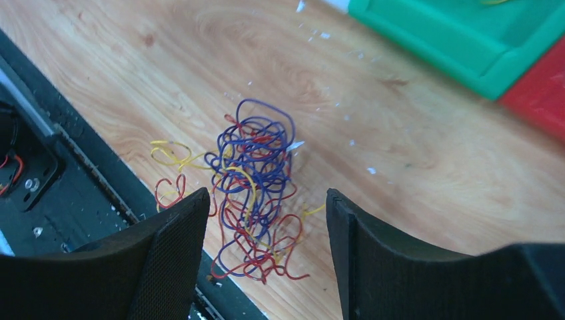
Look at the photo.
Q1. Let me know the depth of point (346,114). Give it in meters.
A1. About 0.231 meters.

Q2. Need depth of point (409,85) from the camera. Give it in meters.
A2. About 0.221 meters from the camera.

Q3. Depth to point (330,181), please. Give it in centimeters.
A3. Point (330,181) sits about 22.4 centimeters away.

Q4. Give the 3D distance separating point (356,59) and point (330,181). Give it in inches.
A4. Just about 4.1 inches.

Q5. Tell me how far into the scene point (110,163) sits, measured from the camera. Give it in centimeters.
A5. Its depth is about 30.5 centimeters.

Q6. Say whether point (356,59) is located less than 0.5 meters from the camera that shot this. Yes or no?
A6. yes

